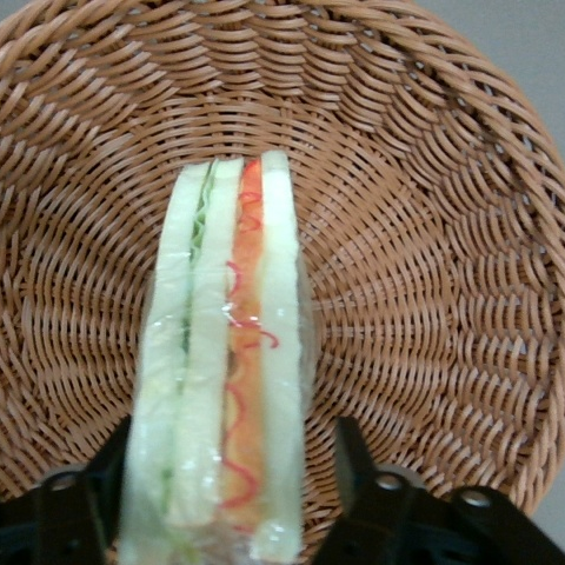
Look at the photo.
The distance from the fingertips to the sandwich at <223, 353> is 1.7 inches.
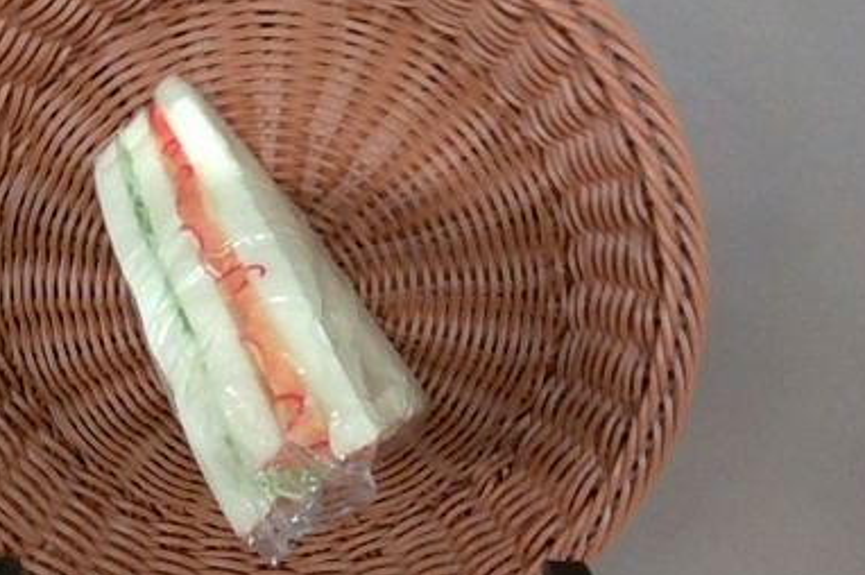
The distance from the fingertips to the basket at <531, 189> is 7.7 inches.
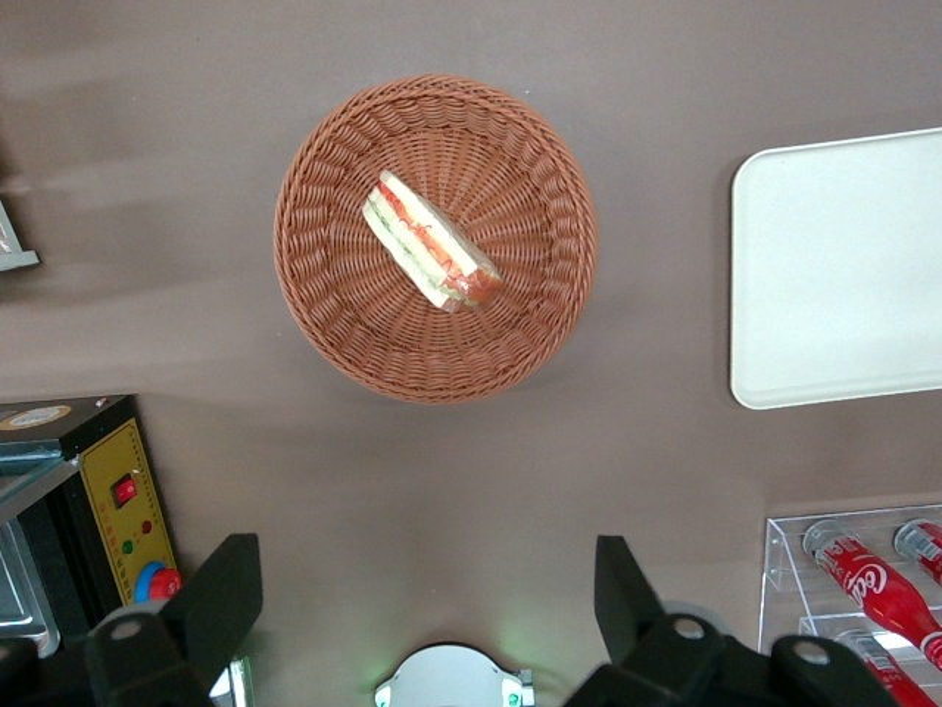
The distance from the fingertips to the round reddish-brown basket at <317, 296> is 16.8 inches.
